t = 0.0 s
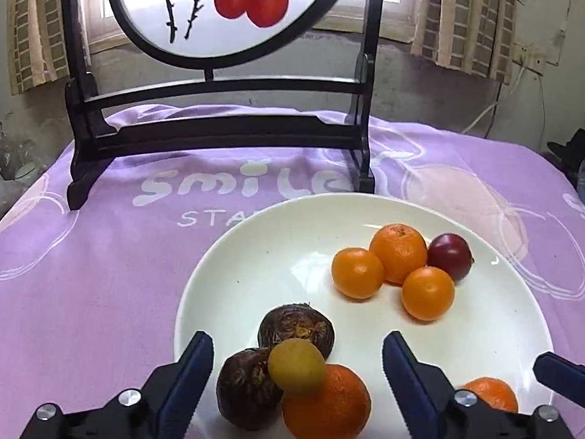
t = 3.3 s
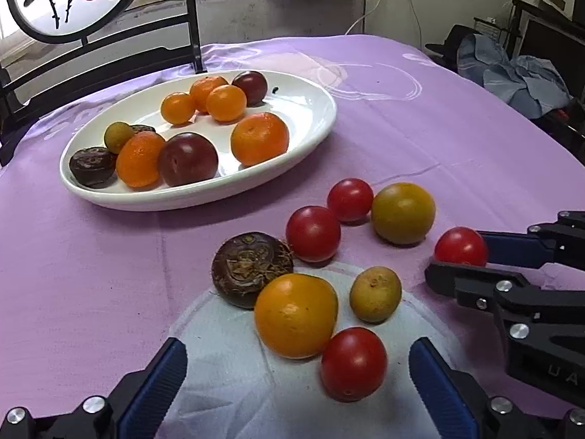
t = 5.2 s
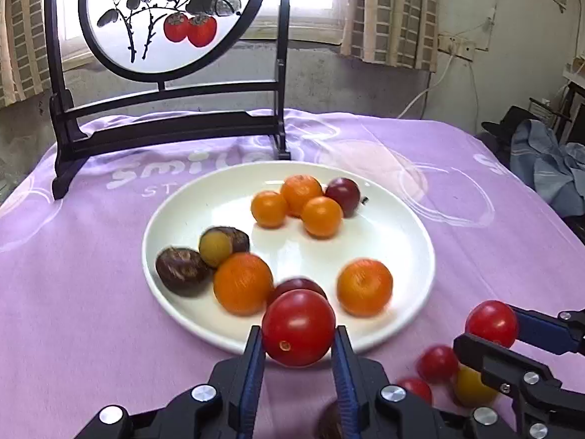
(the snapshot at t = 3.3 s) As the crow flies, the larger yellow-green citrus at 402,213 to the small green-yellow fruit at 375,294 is 2.2 inches.
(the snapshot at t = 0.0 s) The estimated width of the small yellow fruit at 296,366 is 1.0 inches.
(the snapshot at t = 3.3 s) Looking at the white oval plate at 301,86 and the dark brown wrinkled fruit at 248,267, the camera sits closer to the dark brown wrinkled fruit.
